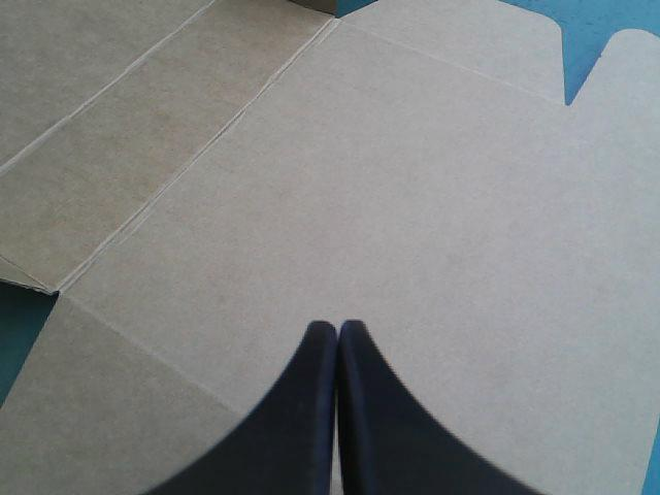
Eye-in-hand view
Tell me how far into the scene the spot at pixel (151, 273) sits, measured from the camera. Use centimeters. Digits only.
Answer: 27.4
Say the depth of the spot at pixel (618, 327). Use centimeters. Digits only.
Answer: 26.2
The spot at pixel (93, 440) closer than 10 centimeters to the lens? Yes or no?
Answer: no
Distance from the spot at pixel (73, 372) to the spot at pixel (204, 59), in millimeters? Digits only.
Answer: 232
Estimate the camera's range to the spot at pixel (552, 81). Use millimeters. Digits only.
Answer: 365
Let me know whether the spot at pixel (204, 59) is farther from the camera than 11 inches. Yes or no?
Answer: yes
